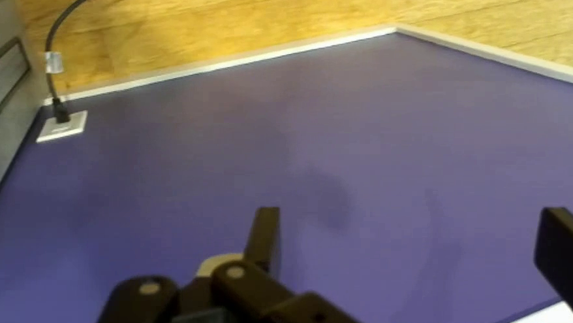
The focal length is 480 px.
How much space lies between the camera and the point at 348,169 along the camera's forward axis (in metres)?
0.593

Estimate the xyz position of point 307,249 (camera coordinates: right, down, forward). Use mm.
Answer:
(20, 86, 465)

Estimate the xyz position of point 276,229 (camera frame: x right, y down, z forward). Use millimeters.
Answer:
(-3, 20, 142)

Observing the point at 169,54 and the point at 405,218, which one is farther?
the point at 169,54

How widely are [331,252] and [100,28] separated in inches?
41.02

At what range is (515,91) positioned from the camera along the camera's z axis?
75.6cm

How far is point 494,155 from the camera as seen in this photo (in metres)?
0.569

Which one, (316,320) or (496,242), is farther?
(496,242)

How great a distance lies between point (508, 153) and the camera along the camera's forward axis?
0.568 m

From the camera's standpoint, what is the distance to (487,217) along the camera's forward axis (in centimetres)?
45.7

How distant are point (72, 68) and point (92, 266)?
919mm

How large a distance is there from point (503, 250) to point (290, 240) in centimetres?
20.1

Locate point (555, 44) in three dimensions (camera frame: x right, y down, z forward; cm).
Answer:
(102.1, -44.3, 175.7)

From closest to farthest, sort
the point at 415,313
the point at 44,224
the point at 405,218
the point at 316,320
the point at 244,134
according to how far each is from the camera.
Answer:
the point at 316,320, the point at 415,313, the point at 405,218, the point at 44,224, the point at 244,134

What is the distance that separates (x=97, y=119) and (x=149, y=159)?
26.9 cm

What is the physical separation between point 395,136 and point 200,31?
32.74 inches

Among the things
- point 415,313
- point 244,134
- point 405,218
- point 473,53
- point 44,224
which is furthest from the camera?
point 473,53

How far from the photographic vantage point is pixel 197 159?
69.1 centimetres

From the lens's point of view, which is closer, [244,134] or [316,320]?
[316,320]

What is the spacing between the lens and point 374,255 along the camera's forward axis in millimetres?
443

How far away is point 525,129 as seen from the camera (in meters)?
0.622

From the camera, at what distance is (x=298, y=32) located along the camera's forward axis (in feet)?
4.634
